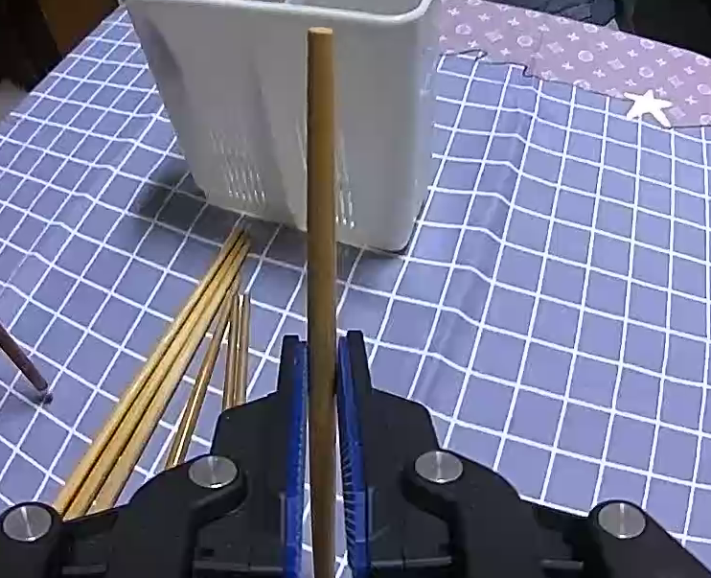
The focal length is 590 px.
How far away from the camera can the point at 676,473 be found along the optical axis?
0.255 meters

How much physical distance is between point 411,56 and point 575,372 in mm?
178

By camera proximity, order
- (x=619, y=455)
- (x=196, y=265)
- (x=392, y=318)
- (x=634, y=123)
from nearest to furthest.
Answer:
1. (x=619, y=455)
2. (x=392, y=318)
3. (x=196, y=265)
4. (x=634, y=123)

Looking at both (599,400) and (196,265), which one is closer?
(599,400)

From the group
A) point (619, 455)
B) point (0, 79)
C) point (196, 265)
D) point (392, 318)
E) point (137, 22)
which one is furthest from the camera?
point (0, 79)

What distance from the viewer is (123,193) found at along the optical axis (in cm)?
37.1

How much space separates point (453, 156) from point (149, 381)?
0.230m

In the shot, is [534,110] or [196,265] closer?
[196,265]

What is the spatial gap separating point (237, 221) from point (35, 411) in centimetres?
16.5

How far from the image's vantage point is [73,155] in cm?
39.5

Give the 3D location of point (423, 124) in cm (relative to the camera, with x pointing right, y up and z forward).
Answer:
(3.2, 7.6, 26.7)

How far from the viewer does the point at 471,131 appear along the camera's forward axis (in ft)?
1.245

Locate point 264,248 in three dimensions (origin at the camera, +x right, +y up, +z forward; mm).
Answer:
(-53, 23, 341)

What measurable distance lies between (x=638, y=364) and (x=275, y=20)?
24.5 cm

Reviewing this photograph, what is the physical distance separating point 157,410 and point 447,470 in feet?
0.773

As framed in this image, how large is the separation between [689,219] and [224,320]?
0.952 feet

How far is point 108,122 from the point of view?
0.413 m

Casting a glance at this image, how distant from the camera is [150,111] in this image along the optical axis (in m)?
0.415

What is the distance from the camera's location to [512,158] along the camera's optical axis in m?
0.359

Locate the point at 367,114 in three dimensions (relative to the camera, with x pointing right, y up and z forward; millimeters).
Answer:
(6, 74, 243)

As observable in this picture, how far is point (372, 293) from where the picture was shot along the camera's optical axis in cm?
31.9

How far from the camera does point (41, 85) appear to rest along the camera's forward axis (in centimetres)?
44.8

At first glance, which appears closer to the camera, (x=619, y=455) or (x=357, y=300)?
(x=619, y=455)
